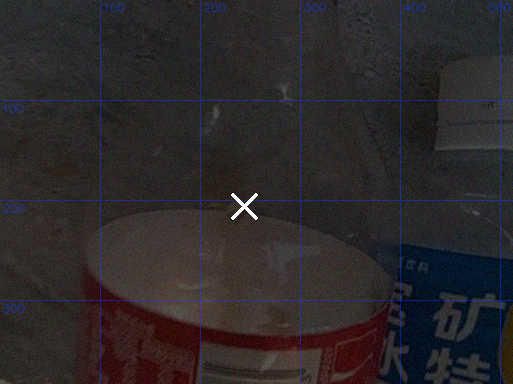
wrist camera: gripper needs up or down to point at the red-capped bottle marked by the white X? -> up
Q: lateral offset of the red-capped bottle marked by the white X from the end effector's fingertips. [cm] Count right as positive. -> 0.4
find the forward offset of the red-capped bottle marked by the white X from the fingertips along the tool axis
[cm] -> 1.6
